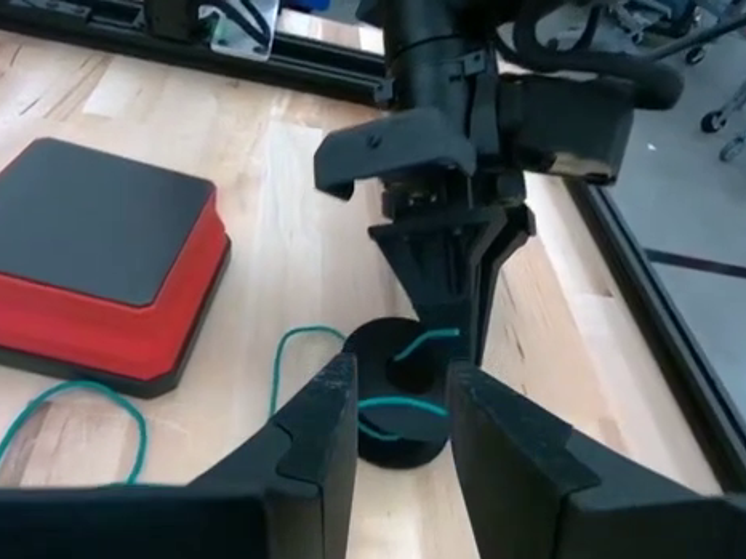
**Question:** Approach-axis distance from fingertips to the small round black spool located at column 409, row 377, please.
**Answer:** Only counting the approach direction, the small round black spool located at column 409, row 377 is forward of the fingertip plane by 127 millimeters.

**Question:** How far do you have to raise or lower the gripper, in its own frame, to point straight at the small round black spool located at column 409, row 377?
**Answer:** The up/down move of the end effector in its own frame that lines it up with the small round black spool located at column 409, row 377 is 73 millimeters down.

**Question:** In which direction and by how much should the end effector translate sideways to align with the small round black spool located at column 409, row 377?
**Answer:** The left/right gap between the gripper fingers and the small round black spool located at column 409, row 377 measures 15 millimeters to the right.

